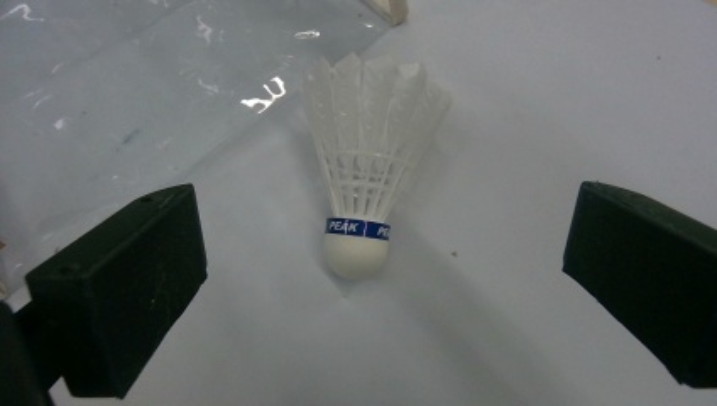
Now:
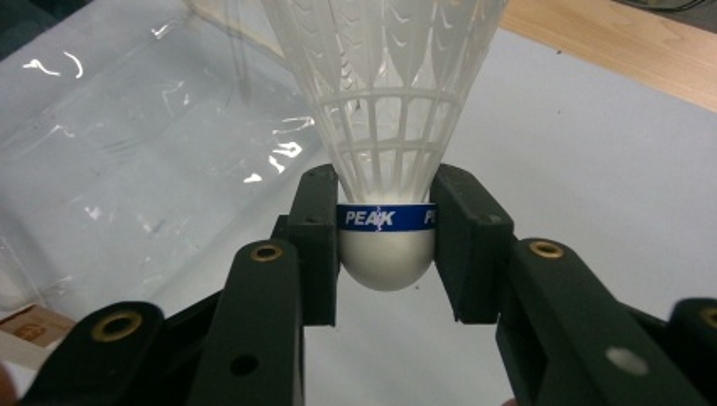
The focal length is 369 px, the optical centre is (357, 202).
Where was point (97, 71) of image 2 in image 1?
out of view
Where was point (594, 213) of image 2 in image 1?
[690, 189]
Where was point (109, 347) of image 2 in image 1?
on the gripper
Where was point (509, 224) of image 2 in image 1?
on the gripper
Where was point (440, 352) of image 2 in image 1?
[474, 338]
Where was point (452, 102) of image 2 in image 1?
moved
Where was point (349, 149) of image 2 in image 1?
moved
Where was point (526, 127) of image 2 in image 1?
[610, 73]
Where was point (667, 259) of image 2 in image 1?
out of view
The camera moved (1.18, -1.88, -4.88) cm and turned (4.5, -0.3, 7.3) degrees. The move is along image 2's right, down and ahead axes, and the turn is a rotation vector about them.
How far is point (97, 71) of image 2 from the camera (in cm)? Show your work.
In image 1: out of view, so can't triangulate
Depth by eye ≈ 31.9 cm
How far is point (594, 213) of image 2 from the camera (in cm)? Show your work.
In image 1: (690, 189)
Lens distortion: small
Without the rotation = (690, 189) rotated by (-4.5, 0.3, -7.3) degrees = (690, 176)
Parallax in x = 690 - 594 = 96 px
Pixels from centre = 690 - 357 = 333 px
Depth = (focal length * move right - pixels from centre * move ahead) / parallax = (369 * 1.18 - 333 * (-4.88)) / 96 = (435.42 - (-1625.04)) / 96 = 2060.46 / 96 = 21.5 cm
